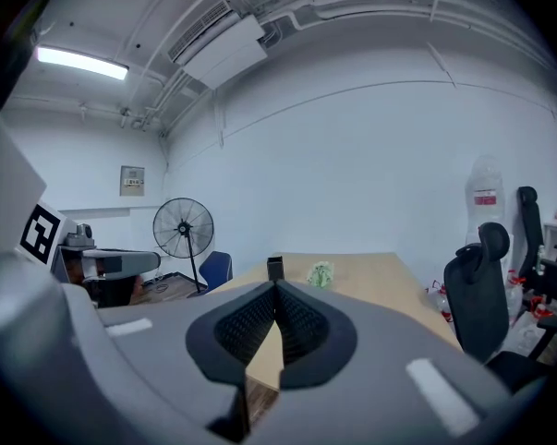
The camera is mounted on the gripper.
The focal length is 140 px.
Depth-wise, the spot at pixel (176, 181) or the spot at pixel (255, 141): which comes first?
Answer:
The spot at pixel (255, 141).
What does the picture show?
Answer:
A gripper's dark jaws face a wooden table in a white-walled room with a standing fan, chairs and some plastic bottles.
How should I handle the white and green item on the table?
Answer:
Grip it gently around its sides so it doesn't get crushed.
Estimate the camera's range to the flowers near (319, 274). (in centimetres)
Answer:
68 cm.
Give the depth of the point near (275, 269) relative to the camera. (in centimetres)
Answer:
77 cm.
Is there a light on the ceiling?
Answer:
Yes, it's on.
